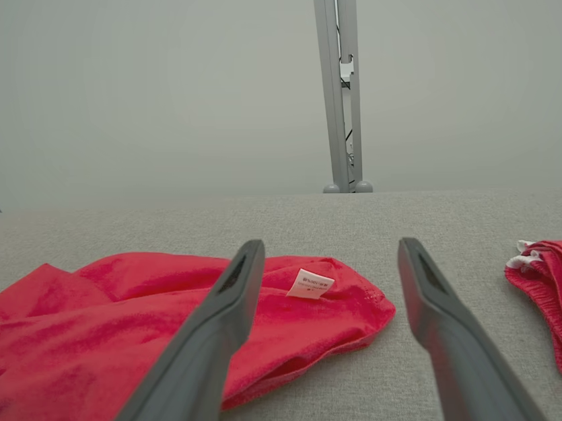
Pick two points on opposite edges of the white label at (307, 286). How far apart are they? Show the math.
Real size ≈ 2.5 cm
Edges: (293, 281), (325, 292)
Size in the image = sqrt((325 - 293)^2 + (292 - 281)^2) = 34 px
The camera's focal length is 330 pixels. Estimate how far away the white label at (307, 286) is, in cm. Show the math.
Depth = focal length * real size / size in the image = 330 * 2.5 / 34 = 24.3 cm
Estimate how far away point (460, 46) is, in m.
0.587
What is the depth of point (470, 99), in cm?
63.2
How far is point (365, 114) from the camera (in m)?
0.675
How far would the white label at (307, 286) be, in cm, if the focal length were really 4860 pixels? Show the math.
Depth = focal length * real size / size in the image = 4860 * 2.5 / 34 = 357.4 cm
